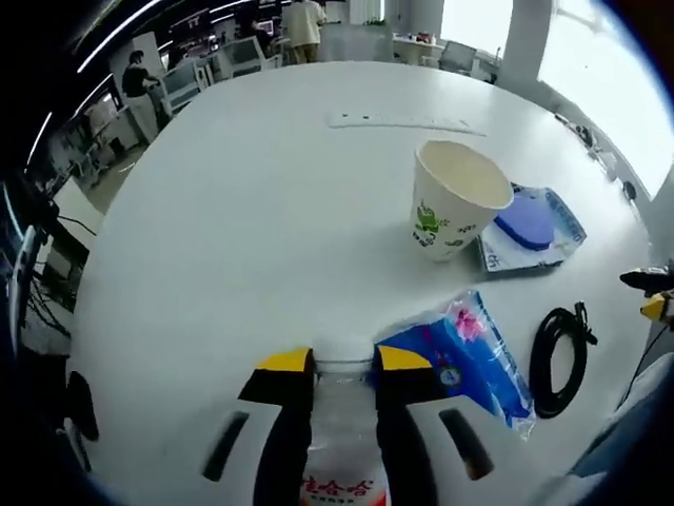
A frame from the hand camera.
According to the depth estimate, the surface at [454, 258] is 194 millimetres from the camera.
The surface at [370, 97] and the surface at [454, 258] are 395 millimetres apart.
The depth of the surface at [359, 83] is 451 millimetres.
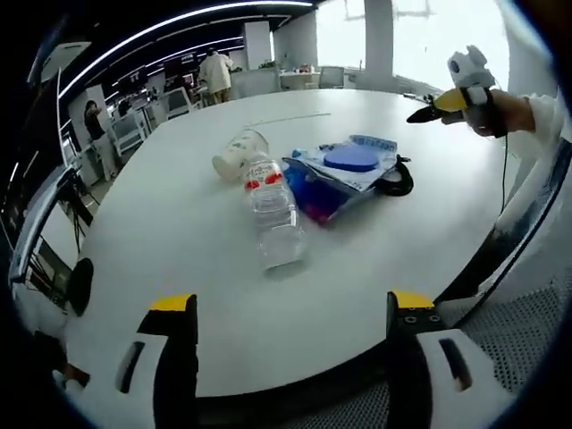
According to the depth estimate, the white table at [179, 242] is 219 millimetres from the camera.
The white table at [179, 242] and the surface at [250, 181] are 129 millimetres apart.
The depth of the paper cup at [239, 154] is 278 millimetres.
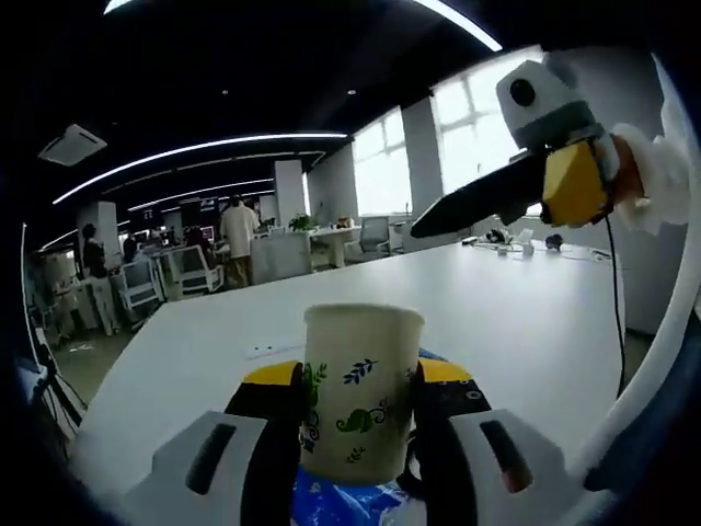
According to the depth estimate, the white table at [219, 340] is 516 millimetres from the camera.
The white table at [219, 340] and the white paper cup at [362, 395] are 601 millimetres apart.
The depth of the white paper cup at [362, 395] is 75 millimetres.
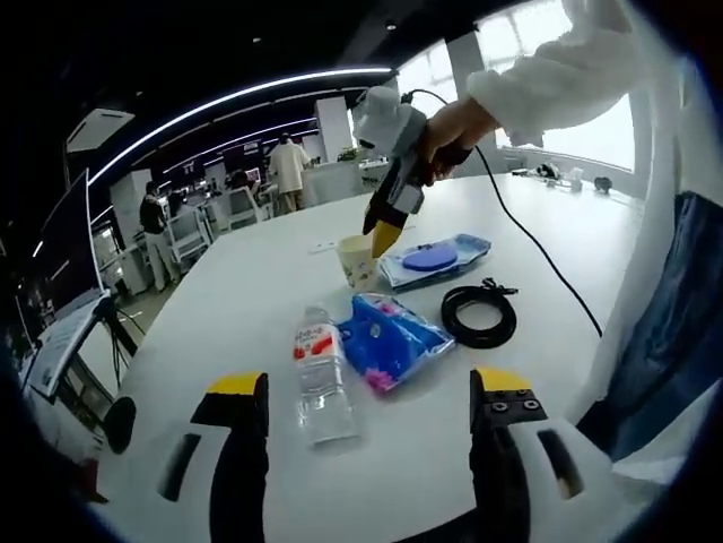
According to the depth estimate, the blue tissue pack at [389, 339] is 263 millimetres from the camera.
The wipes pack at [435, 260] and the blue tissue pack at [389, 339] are 204 millimetres apart.
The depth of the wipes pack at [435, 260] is 415 millimetres.
